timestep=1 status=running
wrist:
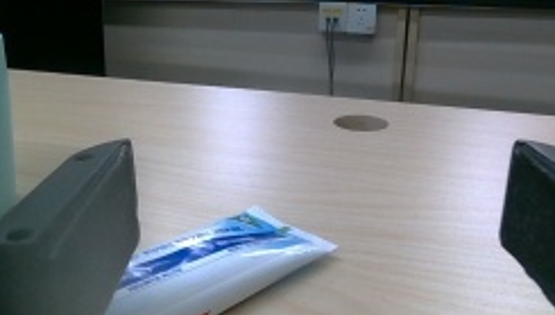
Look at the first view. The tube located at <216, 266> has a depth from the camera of 202 millimeters.
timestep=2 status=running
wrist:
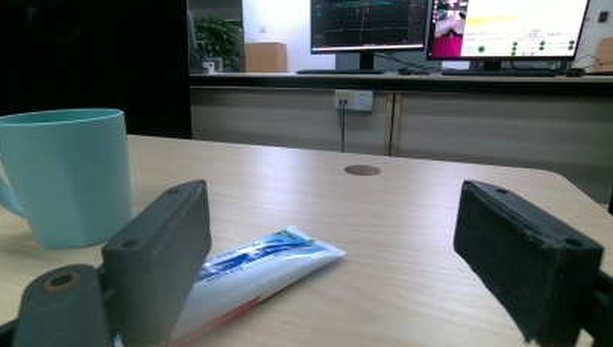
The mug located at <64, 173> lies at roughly 232 millimeters from the camera.
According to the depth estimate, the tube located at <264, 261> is 201 millimeters from the camera.
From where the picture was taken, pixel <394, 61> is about 1758 millimeters away.
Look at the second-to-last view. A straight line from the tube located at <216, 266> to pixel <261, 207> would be 97 millimeters long.
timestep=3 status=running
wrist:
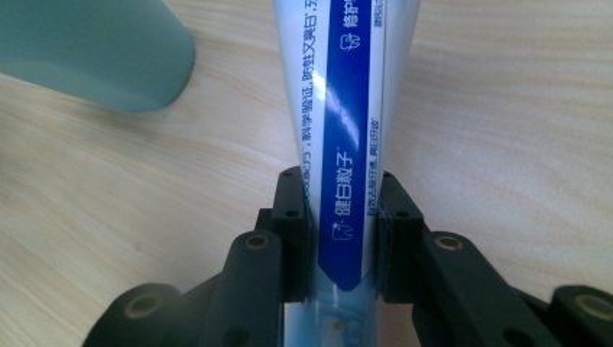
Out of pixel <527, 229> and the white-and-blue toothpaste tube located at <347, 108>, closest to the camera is the white-and-blue toothpaste tube located at <347, 108>.
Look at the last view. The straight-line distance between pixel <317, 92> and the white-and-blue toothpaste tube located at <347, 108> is 8 millimeters.
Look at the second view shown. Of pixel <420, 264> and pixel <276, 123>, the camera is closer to pixel <420, 264>.
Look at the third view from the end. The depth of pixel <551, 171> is 84 millimeters.
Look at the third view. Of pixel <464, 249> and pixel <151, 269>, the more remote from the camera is pixel <151, 269>.
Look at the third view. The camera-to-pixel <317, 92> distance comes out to 77 millimeters.
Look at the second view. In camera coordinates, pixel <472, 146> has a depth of 1376 millimeters.
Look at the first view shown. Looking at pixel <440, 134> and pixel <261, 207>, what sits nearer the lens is pixel <261, 207>.
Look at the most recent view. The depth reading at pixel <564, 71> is 133 millimeters.
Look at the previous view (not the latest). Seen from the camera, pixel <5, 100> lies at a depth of 997 millimeters.
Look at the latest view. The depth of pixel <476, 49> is 146 millimeters.
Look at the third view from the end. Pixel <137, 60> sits 1702 millimeters from the camera.
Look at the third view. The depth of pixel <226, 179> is 178 millimeters.
